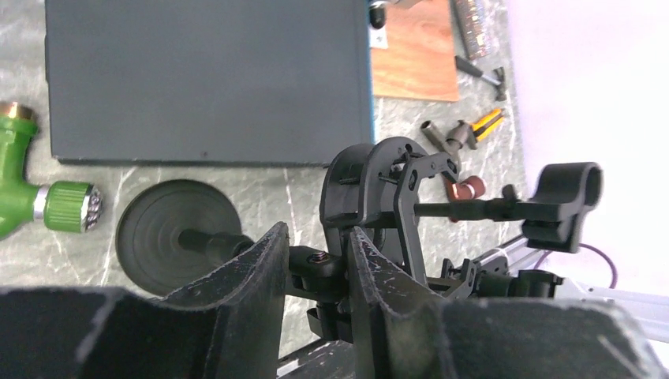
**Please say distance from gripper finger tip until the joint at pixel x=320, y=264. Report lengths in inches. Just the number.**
0.6

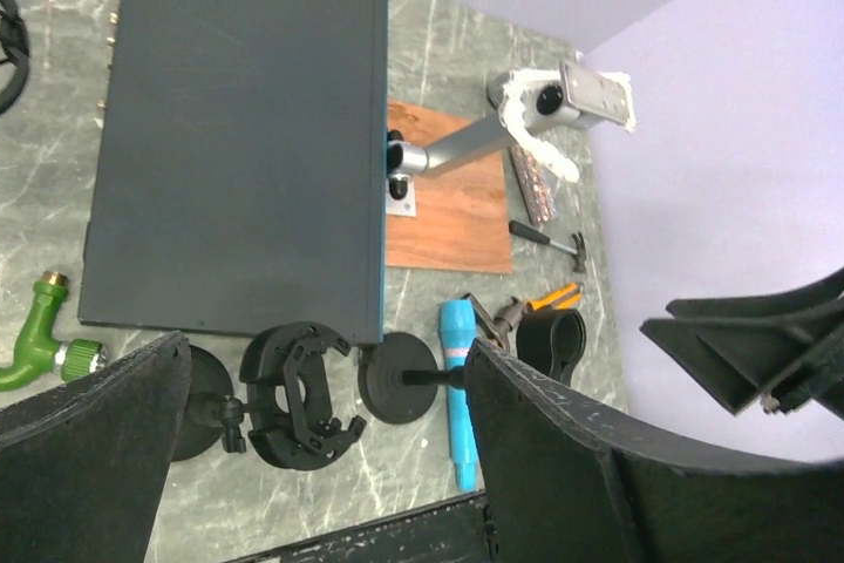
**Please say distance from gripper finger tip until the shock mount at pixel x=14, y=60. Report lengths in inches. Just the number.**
9.0

